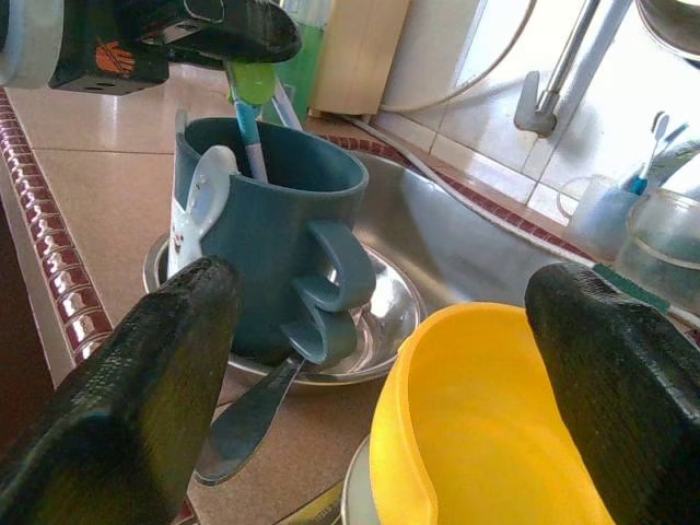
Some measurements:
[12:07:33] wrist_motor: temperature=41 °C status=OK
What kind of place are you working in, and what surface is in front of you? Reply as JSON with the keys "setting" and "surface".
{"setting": "sink area", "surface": "tiled countertop"}
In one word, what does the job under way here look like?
Tidying
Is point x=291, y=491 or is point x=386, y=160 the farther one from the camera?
point x=386, y=160
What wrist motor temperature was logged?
41 °C
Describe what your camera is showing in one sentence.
A dark gripper is holding something slim over a teal mug by a metal basin, with a yellow container in the foreground and a tiled wall behind.
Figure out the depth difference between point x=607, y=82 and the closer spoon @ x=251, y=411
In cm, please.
38.1
